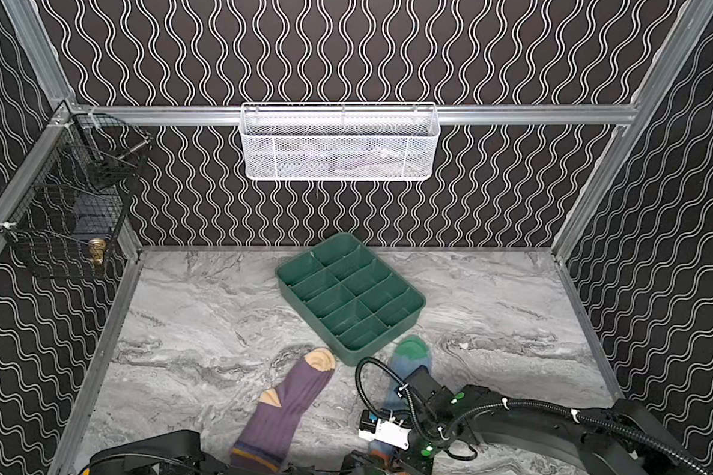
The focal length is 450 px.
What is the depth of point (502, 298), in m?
1.129
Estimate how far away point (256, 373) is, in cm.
99.1
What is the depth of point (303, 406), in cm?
94.1
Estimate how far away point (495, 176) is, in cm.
109.6
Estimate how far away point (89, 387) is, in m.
1.024
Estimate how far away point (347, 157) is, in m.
0.982
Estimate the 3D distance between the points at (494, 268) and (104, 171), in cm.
96.8
